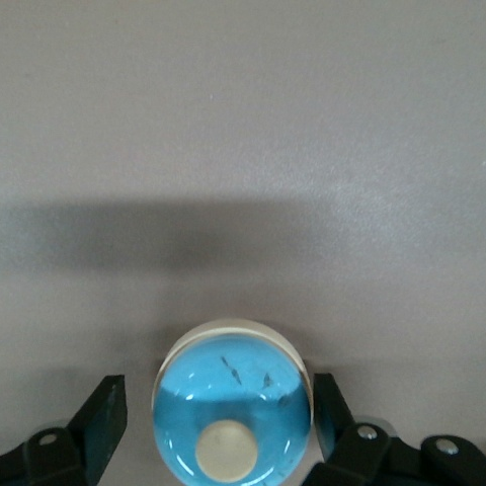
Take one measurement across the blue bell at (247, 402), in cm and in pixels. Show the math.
True span ≈ 5.7 cm
Endpoints: (152, 402), (312, 402)
Span in pixels = 312 - 152 = 160 px
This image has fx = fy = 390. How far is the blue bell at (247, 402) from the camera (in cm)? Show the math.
Distance from the camera = focal length × true span / span in pixels = 390 × 5.7 / 160 = 13.9 cm
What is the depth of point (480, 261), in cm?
15.8
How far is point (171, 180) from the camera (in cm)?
15.9
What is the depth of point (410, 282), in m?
0.16
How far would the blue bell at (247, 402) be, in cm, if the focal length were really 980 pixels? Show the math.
Distance from the camera = focal length × true span / span in pixels = 980 × 5.7 / 160 = 34.9 cm
